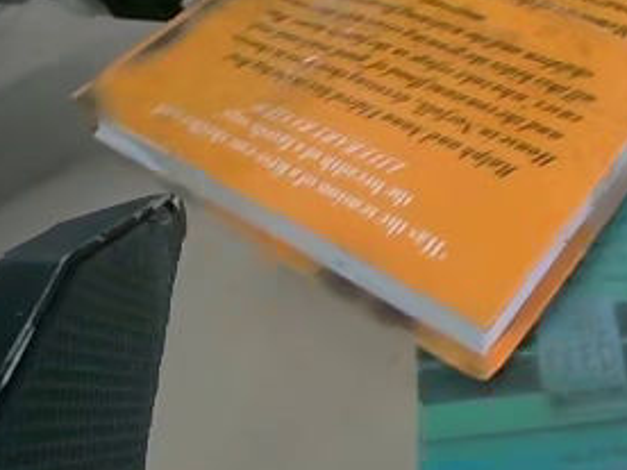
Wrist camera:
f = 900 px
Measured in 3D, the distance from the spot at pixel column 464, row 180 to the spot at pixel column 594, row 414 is 7.0 cm.
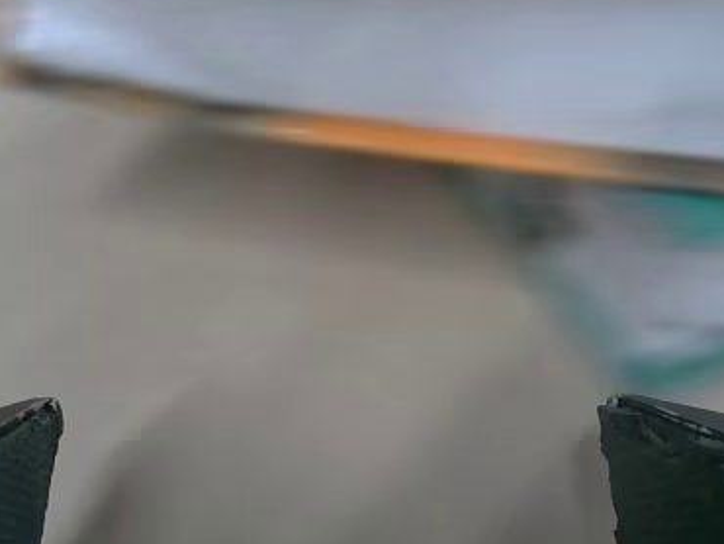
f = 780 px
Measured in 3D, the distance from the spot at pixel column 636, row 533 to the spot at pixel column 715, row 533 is 1.6 cm.
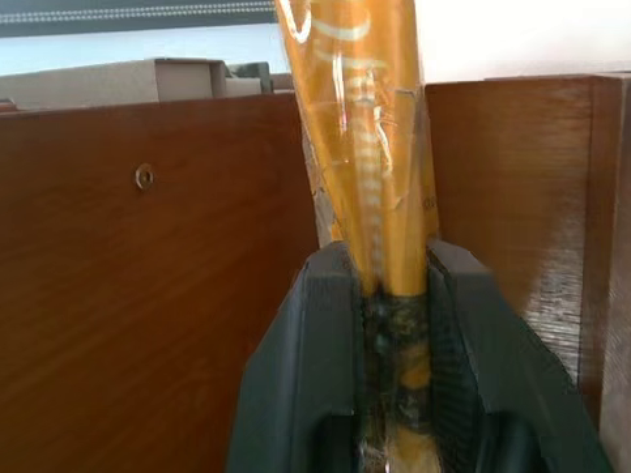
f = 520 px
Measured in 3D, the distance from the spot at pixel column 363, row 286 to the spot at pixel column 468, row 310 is 1.8 cm.
